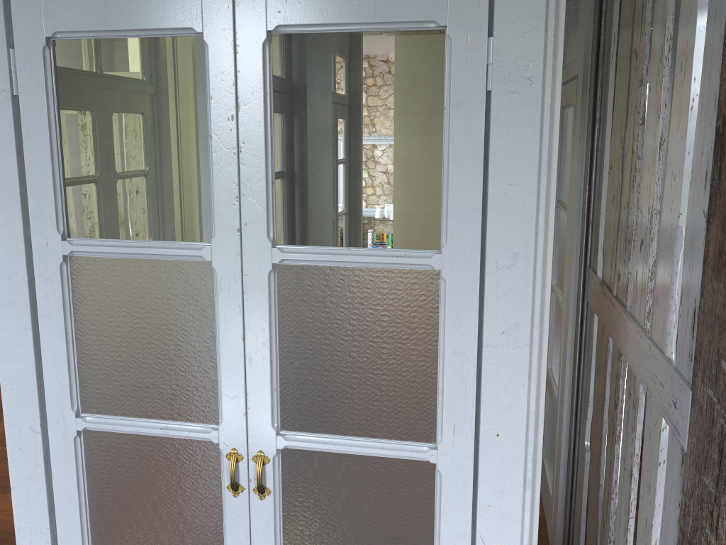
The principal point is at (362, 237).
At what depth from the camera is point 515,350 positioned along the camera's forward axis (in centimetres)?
128

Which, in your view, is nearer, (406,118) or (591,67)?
(406,118)

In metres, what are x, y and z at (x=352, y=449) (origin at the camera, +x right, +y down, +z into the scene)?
(-0.02, 0.47, 1.39)

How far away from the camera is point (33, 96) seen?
1391mm

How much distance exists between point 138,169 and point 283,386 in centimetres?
58

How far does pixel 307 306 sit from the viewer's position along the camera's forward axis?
1375 millimetres

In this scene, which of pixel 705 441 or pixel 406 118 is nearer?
pixel 705 441

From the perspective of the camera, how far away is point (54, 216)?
143 centimetres

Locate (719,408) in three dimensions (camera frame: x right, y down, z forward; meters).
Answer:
(0.58, 0.28, 1.01)

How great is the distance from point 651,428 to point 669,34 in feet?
2.89

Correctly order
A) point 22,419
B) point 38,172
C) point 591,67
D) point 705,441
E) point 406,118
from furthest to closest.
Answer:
point 591,67, point 22,419, point 38,172, point 406,118, point 705,441

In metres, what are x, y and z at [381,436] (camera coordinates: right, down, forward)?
(0.04, 0.44, 1.39)

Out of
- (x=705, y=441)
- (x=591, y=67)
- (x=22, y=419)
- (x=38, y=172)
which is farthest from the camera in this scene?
(x=591, y=67)

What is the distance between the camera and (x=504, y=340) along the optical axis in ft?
4.21

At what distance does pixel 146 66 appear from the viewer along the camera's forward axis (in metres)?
1.35

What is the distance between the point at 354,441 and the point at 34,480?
0.82 m

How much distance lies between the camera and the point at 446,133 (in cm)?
126

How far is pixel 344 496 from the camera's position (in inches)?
56.5

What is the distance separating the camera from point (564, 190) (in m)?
2.84

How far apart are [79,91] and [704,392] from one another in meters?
1.39

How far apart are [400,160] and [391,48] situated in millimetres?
223

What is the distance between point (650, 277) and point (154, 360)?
118 centimetres

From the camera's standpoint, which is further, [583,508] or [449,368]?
[583,508]
